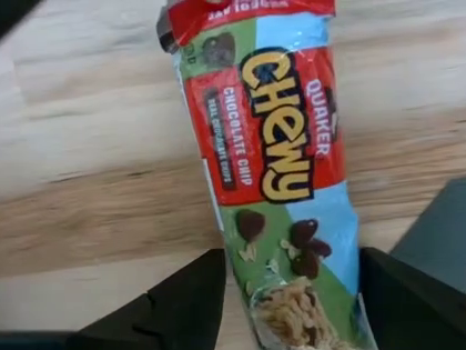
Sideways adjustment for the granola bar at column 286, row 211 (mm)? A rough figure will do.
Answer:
left 4
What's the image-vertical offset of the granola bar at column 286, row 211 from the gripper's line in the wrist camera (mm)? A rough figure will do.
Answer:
up 24
